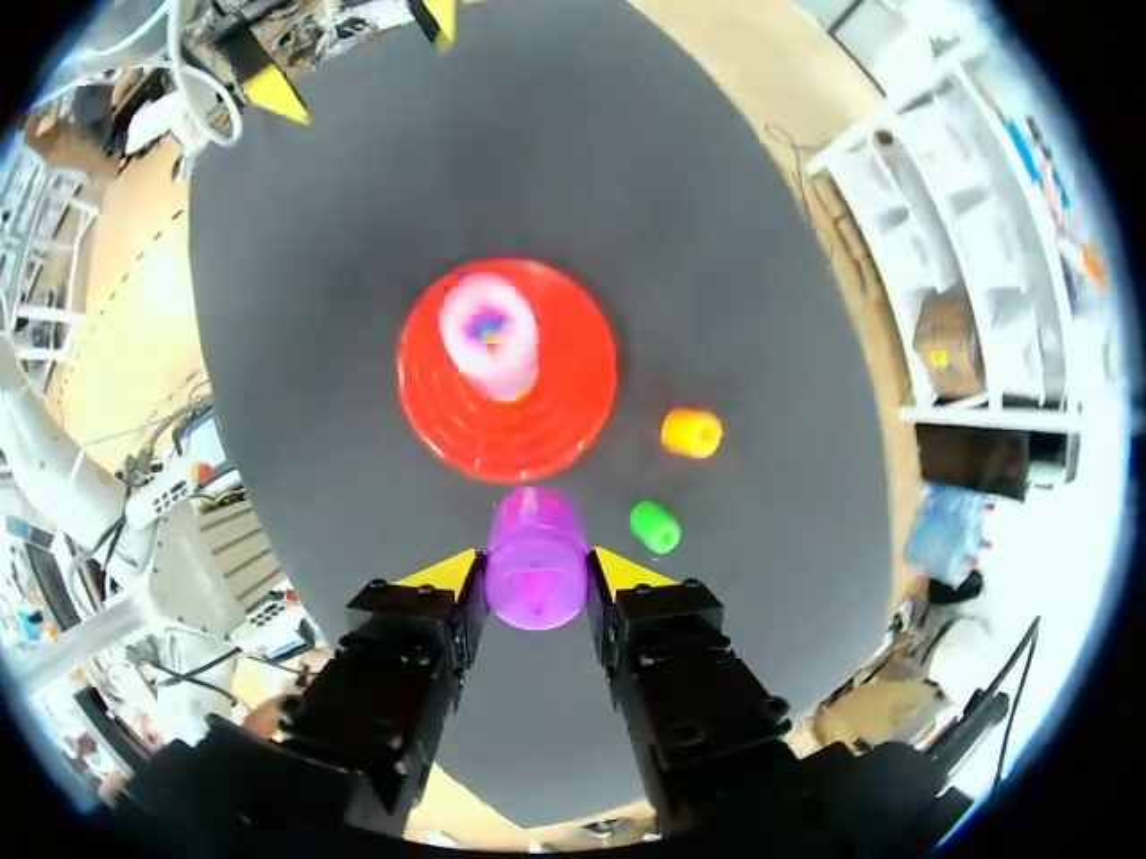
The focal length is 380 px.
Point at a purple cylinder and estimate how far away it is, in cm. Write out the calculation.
Pixel: (538, 559)
Endpoints: (487, 559), (586, 559)
Span in pixels = 586 − 487 = 99 px
Physical span ≈ 2.9 cm
Depth = focal length × physical span ÷ span in pixels = 380 × 2.9 ÷ 99 = 11.1 cm
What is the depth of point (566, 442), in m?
0.283
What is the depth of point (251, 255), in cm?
27.8
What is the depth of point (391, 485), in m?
0.301
